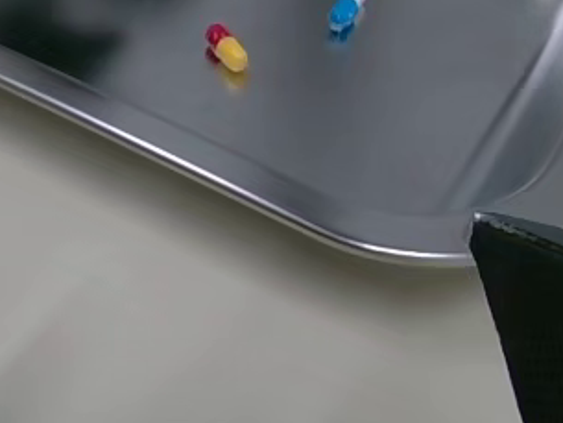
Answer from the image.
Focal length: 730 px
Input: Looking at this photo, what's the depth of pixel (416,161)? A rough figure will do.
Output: Roughly 8 inches.
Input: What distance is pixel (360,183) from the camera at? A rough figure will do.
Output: Roughly 8 inches.
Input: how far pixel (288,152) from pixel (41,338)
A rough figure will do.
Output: Roughly 3 inches.
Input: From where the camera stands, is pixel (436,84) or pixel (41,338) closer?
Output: Pixel (41,338).
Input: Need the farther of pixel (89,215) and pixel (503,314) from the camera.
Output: Pixel (89,215).
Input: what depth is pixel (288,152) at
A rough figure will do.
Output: Roughly 8 inches.
